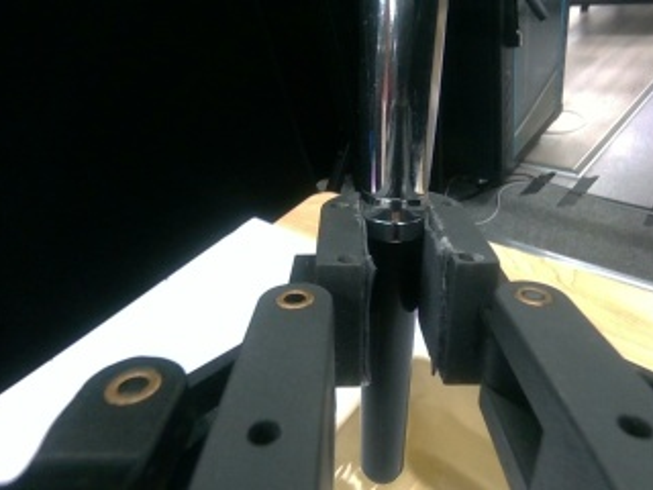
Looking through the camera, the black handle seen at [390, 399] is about 10.9cm away.
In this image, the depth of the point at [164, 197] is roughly 74.4cm.
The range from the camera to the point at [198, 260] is 49.0cm.
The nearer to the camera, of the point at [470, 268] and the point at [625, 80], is the point at [470, 268].
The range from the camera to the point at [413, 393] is 22.2cm.
